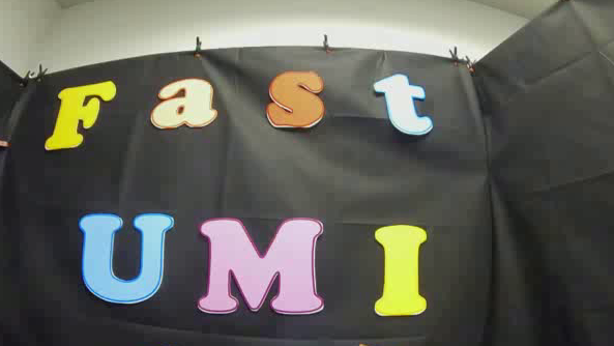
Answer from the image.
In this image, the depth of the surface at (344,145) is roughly 44.5 inches.
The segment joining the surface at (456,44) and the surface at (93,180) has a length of 79.1 inches.
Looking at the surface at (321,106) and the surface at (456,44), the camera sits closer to the surface at (321,106).
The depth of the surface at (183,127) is 43.4 inches.
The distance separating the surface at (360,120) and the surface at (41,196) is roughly 46.7 inches.
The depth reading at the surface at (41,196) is 36.9 inches.
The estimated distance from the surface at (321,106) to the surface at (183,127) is 19.3 inches.
